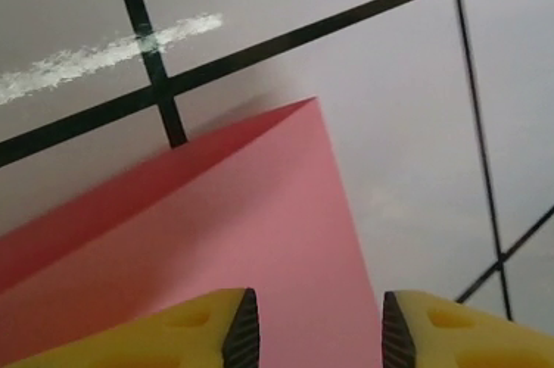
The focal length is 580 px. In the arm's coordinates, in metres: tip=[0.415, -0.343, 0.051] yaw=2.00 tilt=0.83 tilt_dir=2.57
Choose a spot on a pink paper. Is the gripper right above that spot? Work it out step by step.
Pink paper: pixel (248, 206)
Going straight down, the gripper lands at: (220, 270)
Offset right in the image ≈ 0.008 m
Offset up in the image ≈ 0.012 m
Image right, in the arm's axes = (cos(yaw), sin(yaw)) = (cos(2.00), sin(2.00)) = (-0.416, 0.909)
Image up, in the arm's axes = (-sin(yaw), cos(yaw)) = (-0.909, -0.416)
Move = offset right · image right + offset up · image up = 0.008 · (-0.416, 0.909) + 0.012 · (-0.909, -0.416) = (-0.014, 0.002) m
New position = tip + move = (0.415, -0.343) + (-0.014, 0.002) = (0.401, -0.341) m
Length of the move = √((-0.014)² + 0.002²) = 0.014 m
Lined up (within 0.02 m)? 0.014 < 0.02, so yes
